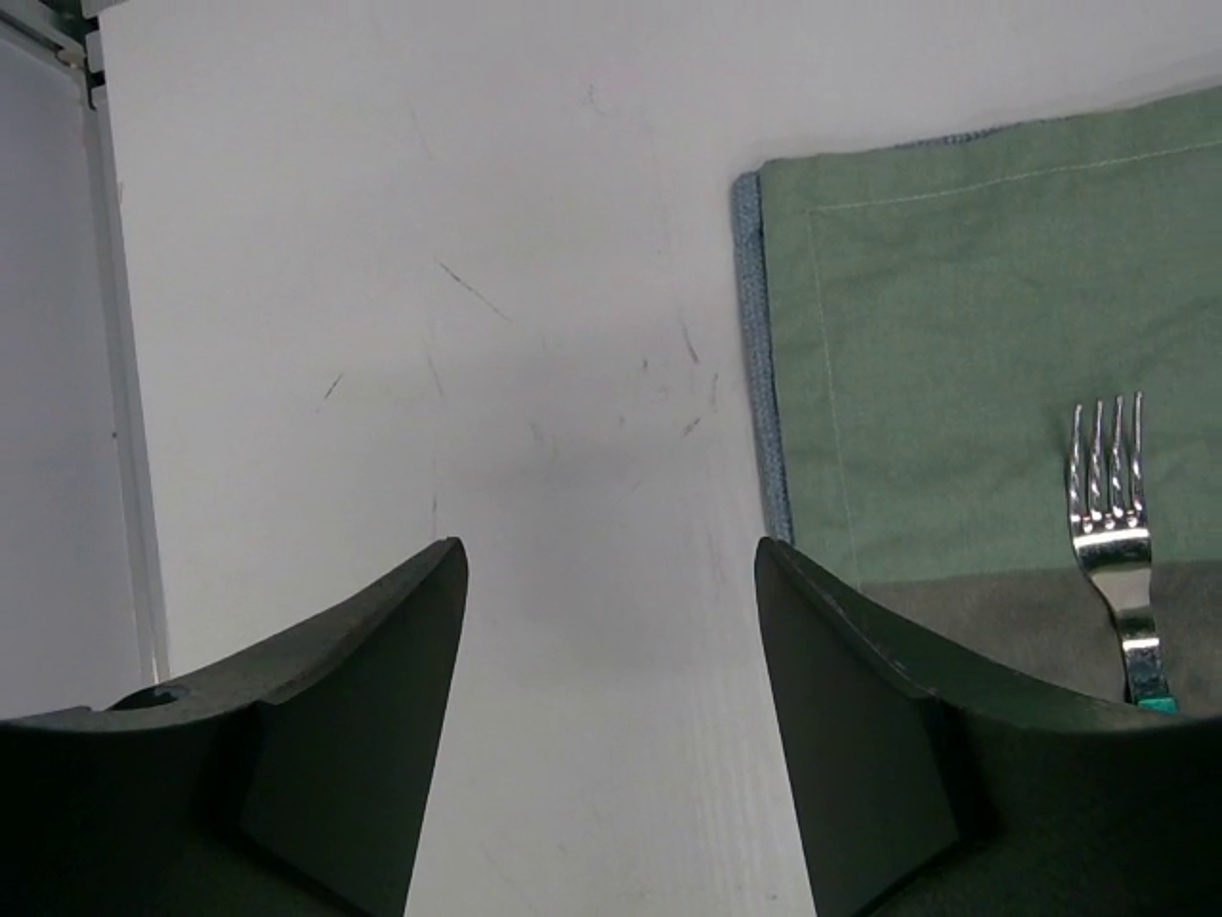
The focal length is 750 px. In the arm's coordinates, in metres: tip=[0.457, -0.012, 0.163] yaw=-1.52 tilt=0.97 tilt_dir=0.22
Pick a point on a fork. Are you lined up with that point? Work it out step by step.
Fork: pixel (1110, 530)
Spot straight below the gripper: (706, 538)
Gap right in the image ≈ 0.139 m
Gap up in the image ≈ 0.003 m
Image right, in the arm's axes = (cos(yaw), sin(yaw)) = (cos(-1.52), sin(-1.52)) = (0.051, -0.999)
Image up, in the arm's axes = (-sin(yaw), cos(yaw)) = (0.999, 0.051)
Move = gap right × image right + gap up × image up = 0.139 × (0.051, -0.999) + 0.003 × (0.999, 0.051) = (0.010, -0.139) m
Goal = tip + move = (0.457, -0.012) + (0.010, -0.139) = (0.467, -0.151) m
Distance to move = √(0.010² + (-0.139)²) = 0.139 m
Lined up (within 0.02 m)? 0.139 ≥ 0.02, so no
